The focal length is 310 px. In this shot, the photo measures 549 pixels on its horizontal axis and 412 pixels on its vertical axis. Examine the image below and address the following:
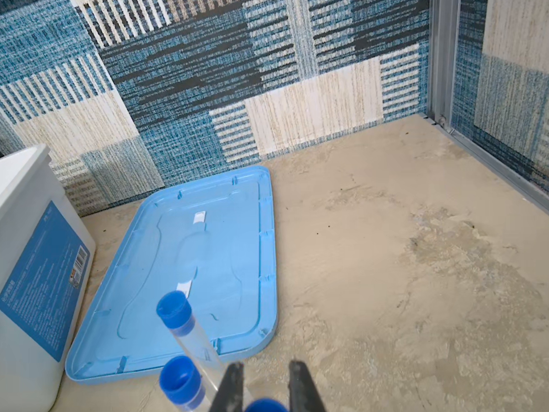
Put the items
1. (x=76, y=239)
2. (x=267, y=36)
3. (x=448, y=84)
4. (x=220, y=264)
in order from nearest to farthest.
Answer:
(x=220, y=264), (x=76, y=239), (x=267, y=36), (x=448, y=84)

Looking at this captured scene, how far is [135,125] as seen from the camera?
0.584 m

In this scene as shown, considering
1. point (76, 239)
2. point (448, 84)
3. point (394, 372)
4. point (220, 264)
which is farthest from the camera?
point (448, 84)

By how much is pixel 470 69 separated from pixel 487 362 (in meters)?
0.440

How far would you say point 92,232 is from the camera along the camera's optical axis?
56.7cm

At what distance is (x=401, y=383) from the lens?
0.258 metres

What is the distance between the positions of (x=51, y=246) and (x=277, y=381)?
0.326 metres

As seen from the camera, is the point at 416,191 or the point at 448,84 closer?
the point at 416,191

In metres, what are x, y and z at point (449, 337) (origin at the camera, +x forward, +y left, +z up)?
(0.276, -0.154, -0.108)

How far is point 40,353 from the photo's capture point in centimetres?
31.6

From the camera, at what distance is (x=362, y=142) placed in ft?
1.825

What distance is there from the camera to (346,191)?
18.34 inches

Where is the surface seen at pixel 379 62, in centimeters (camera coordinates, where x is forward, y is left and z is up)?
(56.7, -18.9, 24.2)

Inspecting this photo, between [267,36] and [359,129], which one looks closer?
[267,36]

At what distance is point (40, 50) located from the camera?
50.2 centimetres

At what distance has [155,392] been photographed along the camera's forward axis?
304 mm

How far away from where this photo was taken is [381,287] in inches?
12.96

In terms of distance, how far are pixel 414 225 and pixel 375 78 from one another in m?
0.314

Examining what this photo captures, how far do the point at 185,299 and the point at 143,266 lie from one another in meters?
0.319

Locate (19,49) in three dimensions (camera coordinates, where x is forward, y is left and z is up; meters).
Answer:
(0.499, 0.419, 0.240)

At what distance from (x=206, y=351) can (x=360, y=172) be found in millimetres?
380

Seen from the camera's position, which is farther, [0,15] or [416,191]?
[0,15]

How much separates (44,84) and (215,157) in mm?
315
